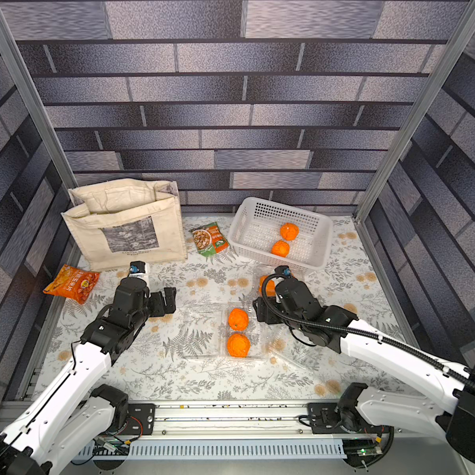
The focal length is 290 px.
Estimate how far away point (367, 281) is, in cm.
103.0
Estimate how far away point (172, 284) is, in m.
1.026
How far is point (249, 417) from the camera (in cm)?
77.3
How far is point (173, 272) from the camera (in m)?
1.058
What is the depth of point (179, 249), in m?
1.081
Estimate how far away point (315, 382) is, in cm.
81.6
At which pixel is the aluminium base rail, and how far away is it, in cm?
(272, 423), 75.6 cm
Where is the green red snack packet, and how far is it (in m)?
(212, 244), 1.126 m
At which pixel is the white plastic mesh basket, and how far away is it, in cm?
(310, 250), 111.5 cm
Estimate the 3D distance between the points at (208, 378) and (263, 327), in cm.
23.2
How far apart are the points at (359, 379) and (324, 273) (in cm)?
36.0
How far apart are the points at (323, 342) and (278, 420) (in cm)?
34.7
